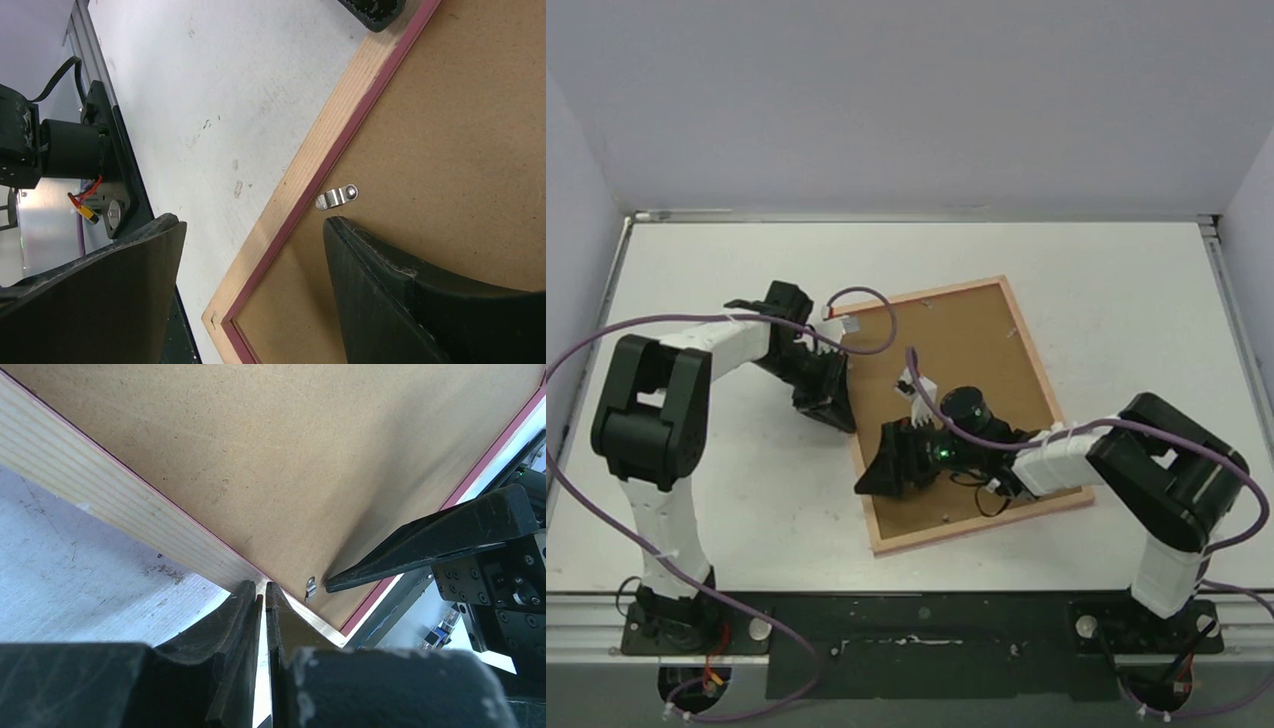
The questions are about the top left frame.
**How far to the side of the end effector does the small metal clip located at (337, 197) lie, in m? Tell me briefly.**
0.039 metres right or so.

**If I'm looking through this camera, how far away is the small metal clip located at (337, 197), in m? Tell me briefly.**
Close to 0.154 metres.

